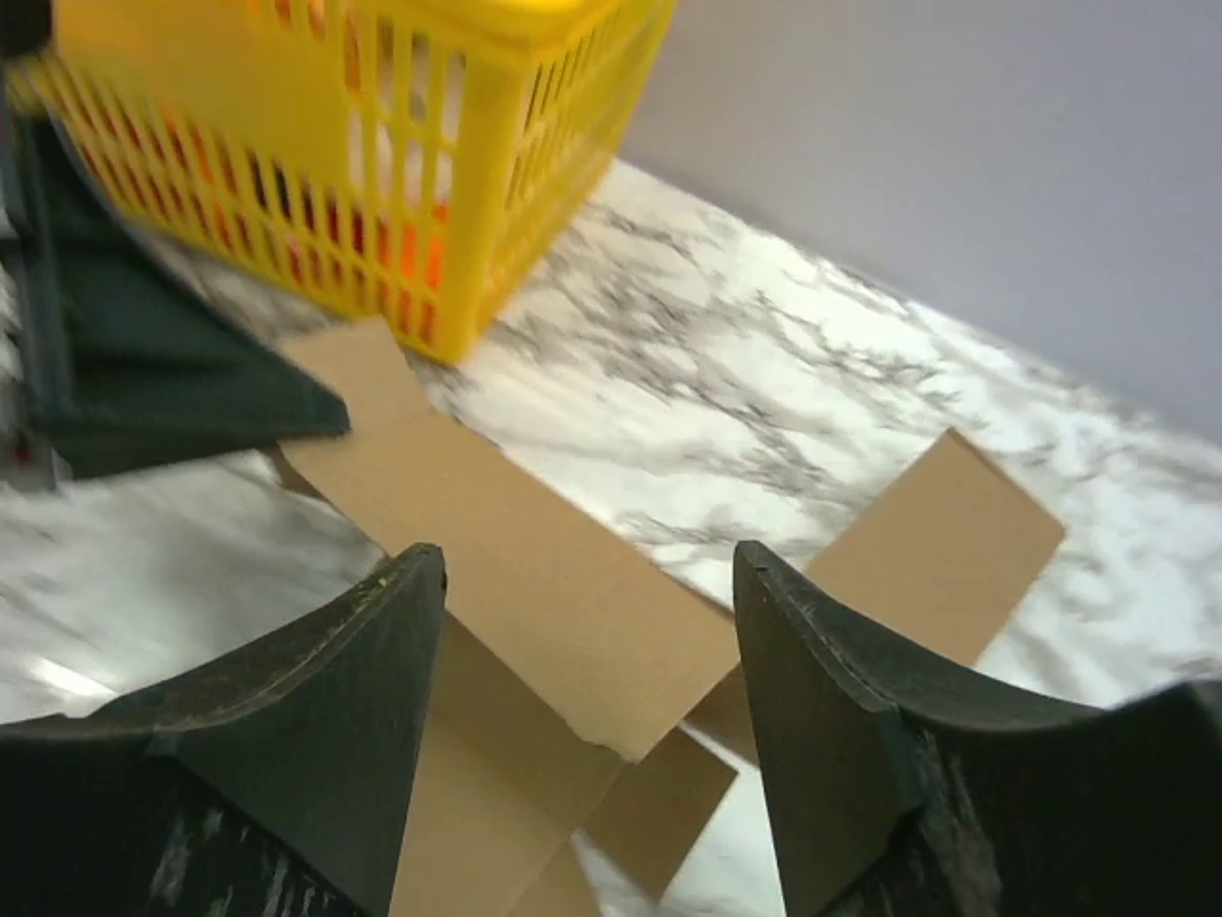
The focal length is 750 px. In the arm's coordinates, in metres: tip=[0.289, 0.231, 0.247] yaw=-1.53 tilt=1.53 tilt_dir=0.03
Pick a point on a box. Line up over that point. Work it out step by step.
Box: at (579, 658)
Going straight down, the gripper lands at: (503, 824)
Offset right in the image ≈ 0.011 m
Offset up in the image ≈ 0.013 m
Image right, in the arm's axes = (cos(yaw), sin(yaw)) = (cos(-1.53), sin(-1.53)) = (0.041, -0.999)
Image up, in the arm's axes = (-sin(yaw), cos(yaw)) = (0.999, 0.041)
Move = offset right · image right + offset up · image up = 0.011 · (0.041, -0.999) + 0.013 · (0.999, 0.041) = (0.013, -0.010) m
New position = tip + move = (0.289, 0.231) + (0.013, -0.010) = (0.302, 0.221) m
Distance to move = √(0.013² + (-0.010)²) = 0.016 m
Lined up before moving (within 0.02 m)? 0.016 < 0.02, so yes
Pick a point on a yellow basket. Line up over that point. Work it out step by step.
Yellow basket: at (388, 157)
Going straight down, the gripper lands at: (503, 824)
Offset right in the image ≈ -0.085 m
Offset up in the image ≈ 0.247 m
Image right, in the arm's axes = (cos(yaw), sin(yaw)) = (cos(-1.53), sin(-1.53)) = (0.041, -0.999)
Image up, in the arm's axes = (-sin(yaw), cos(yaw)) = (0.999, 0.041)
Move = offset right · image right + offset up · image up = -0.085 · (0.041, -0.999) + 0.247 · (0.999, 0.041) = (0.243, 0.095) m
New position = tip + move = (0.289, 0.231) + (0.243, 0.095) = (0.532, 0.326) m
Distance to move = √(0.243² + 0.095²) = 0.261 m
Lined up before moving (within 0.02 m)? 0.261 ≥ 0.02, so no
